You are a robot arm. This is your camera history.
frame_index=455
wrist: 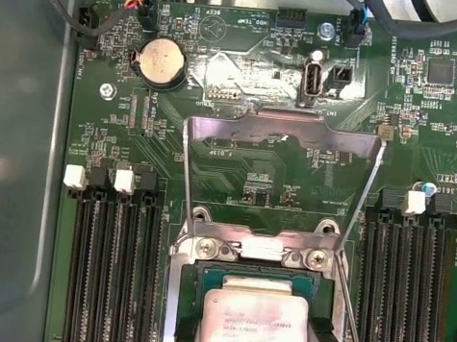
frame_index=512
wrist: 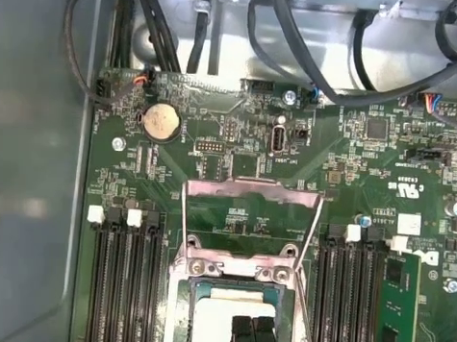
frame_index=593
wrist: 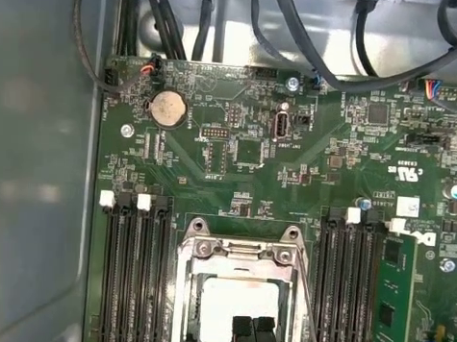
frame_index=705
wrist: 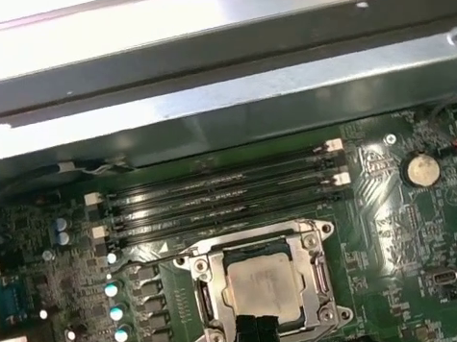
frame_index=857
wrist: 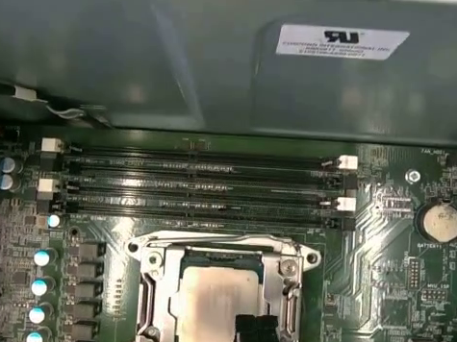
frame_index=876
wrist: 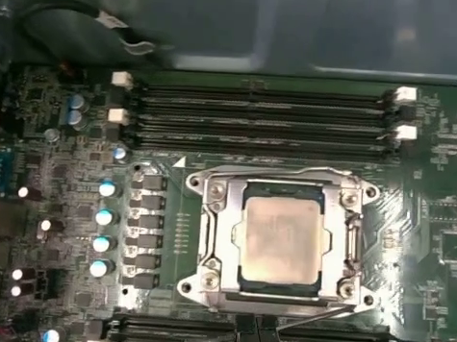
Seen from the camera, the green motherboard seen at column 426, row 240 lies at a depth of 20 centimeters.
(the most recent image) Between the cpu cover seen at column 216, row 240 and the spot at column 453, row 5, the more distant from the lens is the cpu cover seen at column 216, row 240.
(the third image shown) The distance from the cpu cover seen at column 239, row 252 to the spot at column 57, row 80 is 13 centimeters.
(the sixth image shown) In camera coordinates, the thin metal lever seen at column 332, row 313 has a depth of 19 centimeters.
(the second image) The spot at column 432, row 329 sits 21 centimeters from the camera.
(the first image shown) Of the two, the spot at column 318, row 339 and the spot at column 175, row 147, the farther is the spot at column 175, row 147.
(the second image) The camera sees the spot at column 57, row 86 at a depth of 18 centimeters.
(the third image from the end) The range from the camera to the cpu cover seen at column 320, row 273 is 23 centimeters.
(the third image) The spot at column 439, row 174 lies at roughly 22 centimeters from the camera.
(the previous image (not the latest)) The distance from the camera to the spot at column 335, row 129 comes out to 19 centimeters.
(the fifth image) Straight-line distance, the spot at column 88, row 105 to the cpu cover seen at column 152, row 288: 10 centimeters.
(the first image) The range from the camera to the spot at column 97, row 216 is 16 centimeters.
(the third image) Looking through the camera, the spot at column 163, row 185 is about 22 centimeters away.
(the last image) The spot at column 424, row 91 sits 21 centimeters from the camera.
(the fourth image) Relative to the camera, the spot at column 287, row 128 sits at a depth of 23 centimeters.
